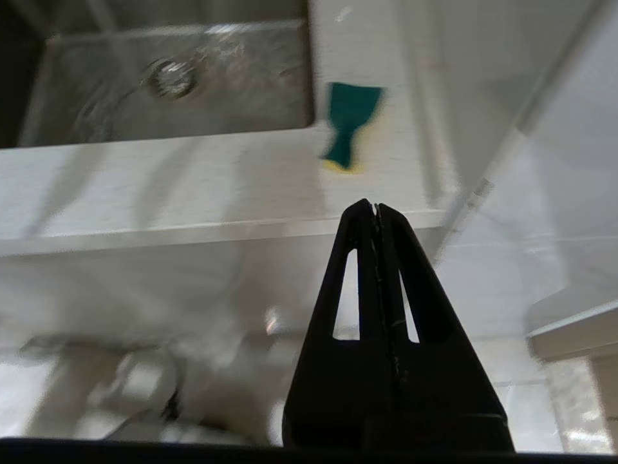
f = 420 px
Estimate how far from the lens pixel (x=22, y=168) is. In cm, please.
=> About 42.8 cm from the camera.
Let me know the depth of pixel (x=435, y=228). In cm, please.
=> The camera is 40.2 cm from pixel (x=435, y=228).
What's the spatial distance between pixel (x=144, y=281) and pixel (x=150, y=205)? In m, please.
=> Somewhere around 0.136 m.
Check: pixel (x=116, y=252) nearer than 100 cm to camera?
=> Yes.
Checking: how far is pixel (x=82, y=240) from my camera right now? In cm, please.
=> 40.2 cm, roughly.
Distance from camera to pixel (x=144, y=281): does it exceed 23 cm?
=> Yes.
